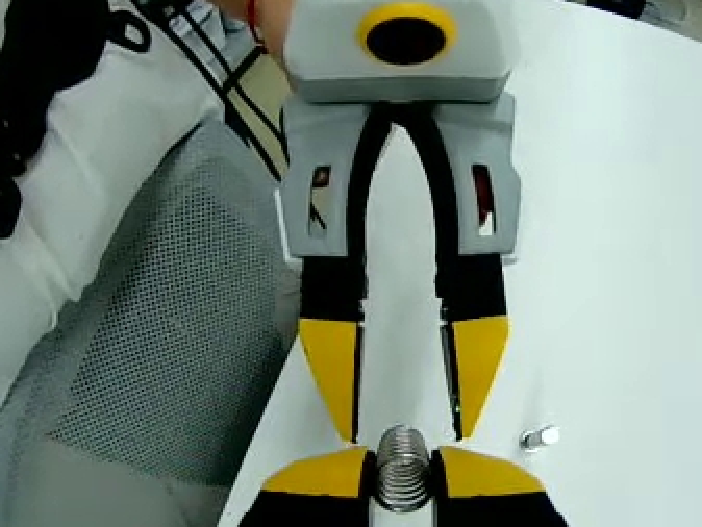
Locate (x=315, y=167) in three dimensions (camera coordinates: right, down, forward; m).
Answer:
(-0.013, -0.035, 0.158)

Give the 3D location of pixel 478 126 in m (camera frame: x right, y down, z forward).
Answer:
(0.047, -0.052, 0.154)

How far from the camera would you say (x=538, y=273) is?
344 mm

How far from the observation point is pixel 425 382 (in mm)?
321

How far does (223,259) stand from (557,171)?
31.7 centimetres

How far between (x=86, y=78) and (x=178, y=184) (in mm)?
118

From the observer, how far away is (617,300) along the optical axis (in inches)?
12.50

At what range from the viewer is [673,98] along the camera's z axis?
410 mm

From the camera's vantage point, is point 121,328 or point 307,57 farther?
point 121,328

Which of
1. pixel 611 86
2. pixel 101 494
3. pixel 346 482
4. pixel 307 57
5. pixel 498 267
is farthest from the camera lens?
pixel 611 86

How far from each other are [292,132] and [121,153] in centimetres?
12.2

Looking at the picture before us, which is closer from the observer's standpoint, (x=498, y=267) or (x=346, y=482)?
(x=346, y=482)

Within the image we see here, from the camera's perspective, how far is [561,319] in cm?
32.1

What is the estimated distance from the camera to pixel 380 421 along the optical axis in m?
0.31

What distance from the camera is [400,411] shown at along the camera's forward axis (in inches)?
12.35

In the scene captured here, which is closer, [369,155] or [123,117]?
[369,155]

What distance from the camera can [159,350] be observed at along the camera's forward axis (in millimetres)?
311

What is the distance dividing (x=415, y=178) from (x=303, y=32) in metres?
0.30

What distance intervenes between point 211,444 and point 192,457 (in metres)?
0.02

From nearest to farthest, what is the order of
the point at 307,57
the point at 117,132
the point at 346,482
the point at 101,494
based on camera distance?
1. the point at 346,482
2. the point at 307,57
3. the point at 117,132
4. the point at 101,494

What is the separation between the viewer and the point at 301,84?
0.14m

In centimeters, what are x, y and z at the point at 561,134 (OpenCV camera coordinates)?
(21.9, -13.6, 40.8)

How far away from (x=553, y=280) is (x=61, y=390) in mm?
396
